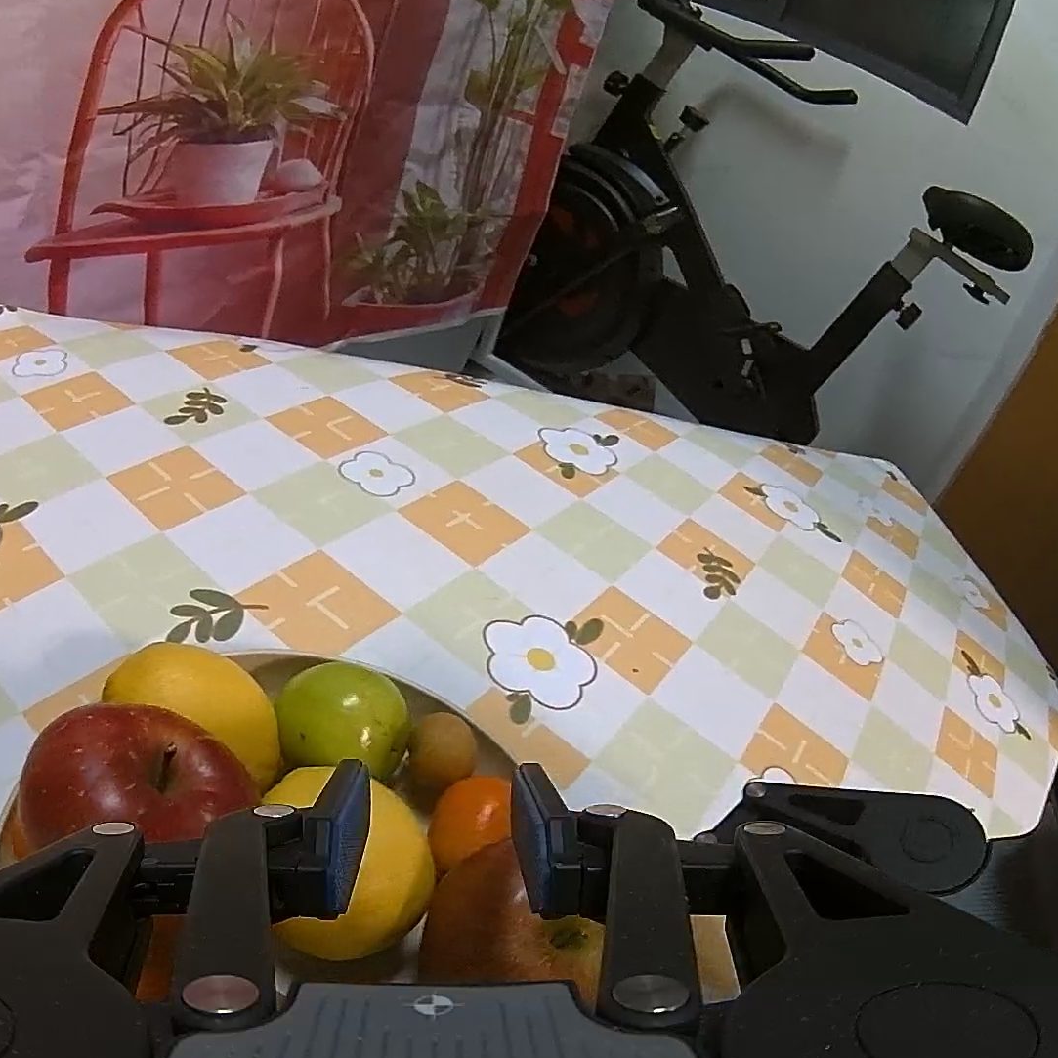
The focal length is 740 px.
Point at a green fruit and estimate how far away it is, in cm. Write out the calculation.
Pixel: (338, 711)
Edge pixels: (275, 707), (411, 728)
Apparent size = √((411 − 275)² + (728 − 707)²) = 138 px
Actual size ≈ 4.8 cm
Depth = focal length × actual size / apparent size = 740 × 4.8 / 138 = 25.7 cm
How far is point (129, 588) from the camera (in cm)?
31.2
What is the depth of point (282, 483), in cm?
39.0
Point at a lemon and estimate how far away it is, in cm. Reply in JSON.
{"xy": [186, 680], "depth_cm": 22.1}
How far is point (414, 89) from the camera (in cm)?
84.5
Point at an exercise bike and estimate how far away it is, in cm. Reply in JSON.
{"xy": [598, 296], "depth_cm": 134.9}
